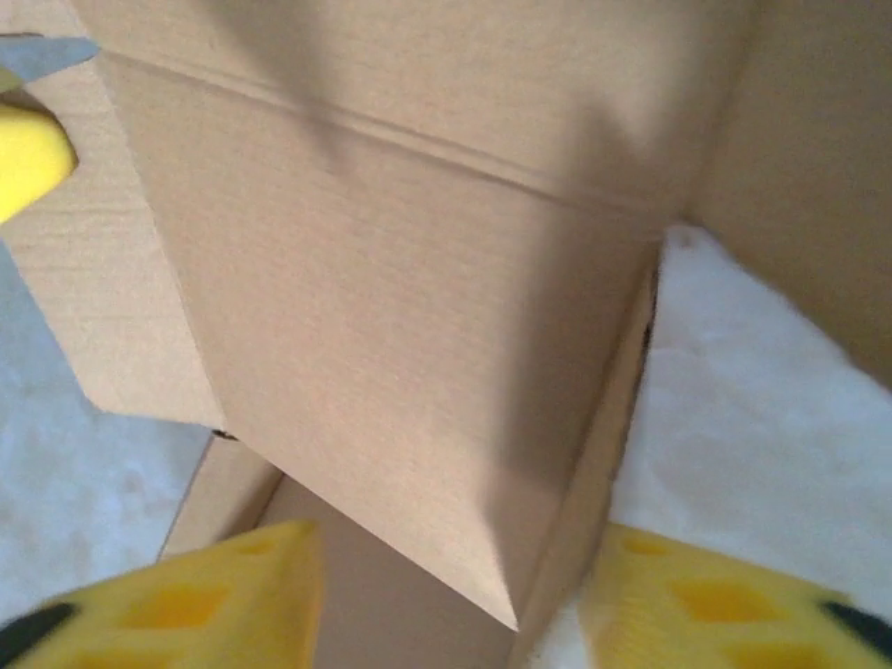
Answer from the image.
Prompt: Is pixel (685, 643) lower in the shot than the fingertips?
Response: Yes.

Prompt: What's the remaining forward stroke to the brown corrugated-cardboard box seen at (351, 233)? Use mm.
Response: 61 mm ahead.

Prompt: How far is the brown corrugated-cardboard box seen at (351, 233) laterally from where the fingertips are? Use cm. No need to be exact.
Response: Roughly 2 cm to the left for the brown corrugated-cardboard box seen at (351, 233).

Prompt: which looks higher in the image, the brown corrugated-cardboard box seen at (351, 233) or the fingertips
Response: In the image, the brown corrugated-cardboard box seen at (351, 233) appears higher than the fingertips.

